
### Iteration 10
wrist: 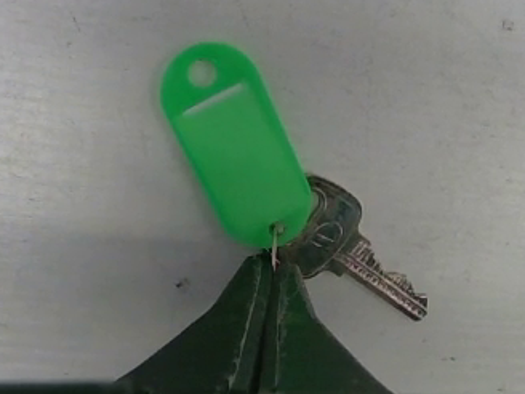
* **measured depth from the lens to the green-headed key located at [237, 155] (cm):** 14
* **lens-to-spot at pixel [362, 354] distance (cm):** 17
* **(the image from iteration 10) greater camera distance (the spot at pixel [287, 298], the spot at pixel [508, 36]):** spot at pixel [508, 36]

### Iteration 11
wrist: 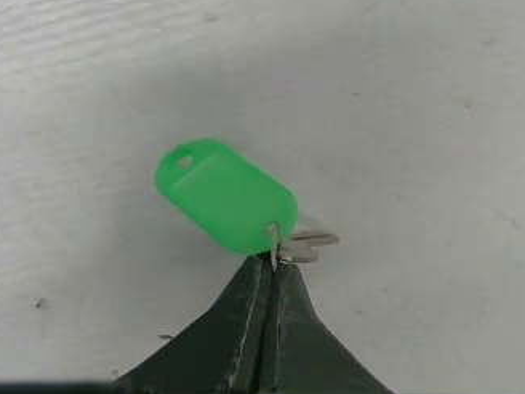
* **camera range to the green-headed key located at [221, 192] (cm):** 16
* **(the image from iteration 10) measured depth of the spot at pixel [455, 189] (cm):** 16
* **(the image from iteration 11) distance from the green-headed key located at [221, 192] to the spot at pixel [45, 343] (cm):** 8
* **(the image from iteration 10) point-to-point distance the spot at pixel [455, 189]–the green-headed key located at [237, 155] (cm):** 6
